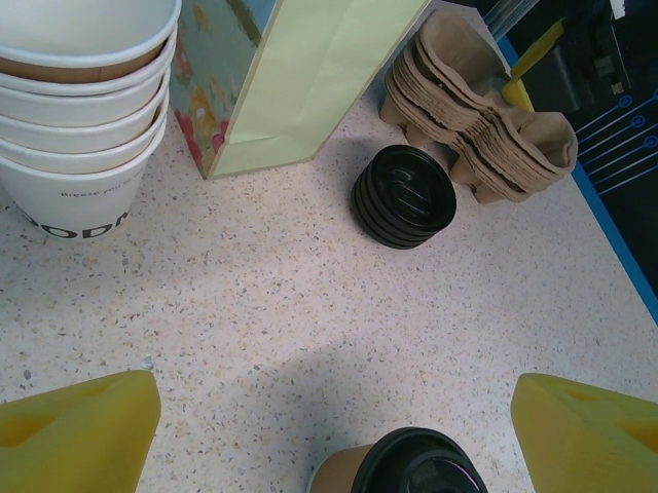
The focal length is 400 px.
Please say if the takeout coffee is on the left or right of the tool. Right
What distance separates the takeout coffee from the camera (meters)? 0.198 m
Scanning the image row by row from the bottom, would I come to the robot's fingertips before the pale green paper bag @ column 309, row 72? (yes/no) Yes
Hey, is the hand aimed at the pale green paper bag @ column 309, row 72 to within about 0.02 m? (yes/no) No
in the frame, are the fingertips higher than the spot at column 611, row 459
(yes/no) Yes
